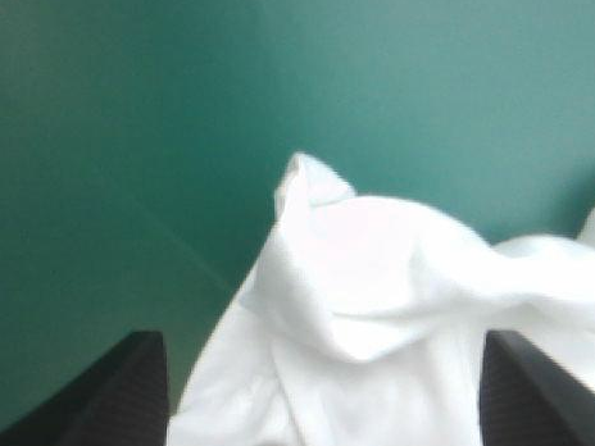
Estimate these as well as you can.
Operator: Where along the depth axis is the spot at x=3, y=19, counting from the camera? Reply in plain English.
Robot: Roughly 7.2 inches from the viewpoint.
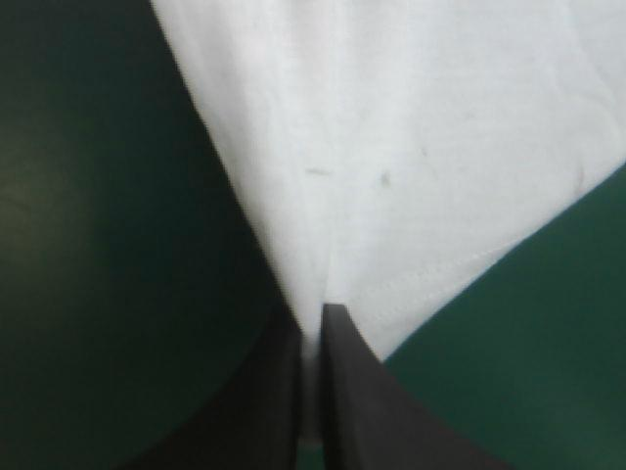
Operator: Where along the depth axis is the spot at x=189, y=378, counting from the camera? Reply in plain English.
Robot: Roughly 5.7 inches from the viewpoint.
